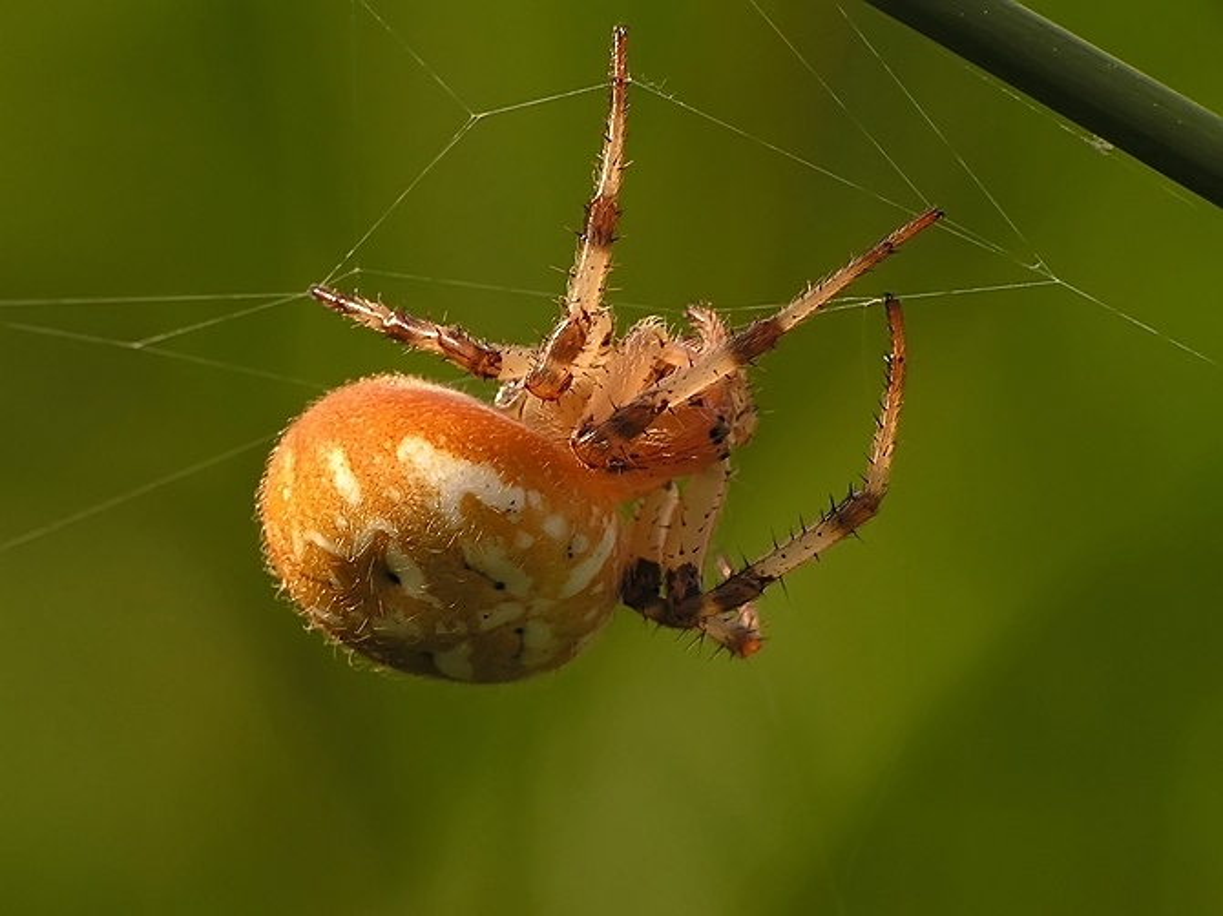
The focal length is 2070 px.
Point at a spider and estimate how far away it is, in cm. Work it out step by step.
Pixel: (543, 477)
Edges: (280, 575), (904, 340)
Size in pixels = sqrt((904 - 280)^2 + (575 - 340)^2) = 667 px
True size ≈ 2.2 cm
Distance = focal length * true size / size in pixels = 2070 * 2.2 / 667 = 6.8 cm
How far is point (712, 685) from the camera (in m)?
0.09
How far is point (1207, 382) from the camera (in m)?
0.08
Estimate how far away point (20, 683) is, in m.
0.09
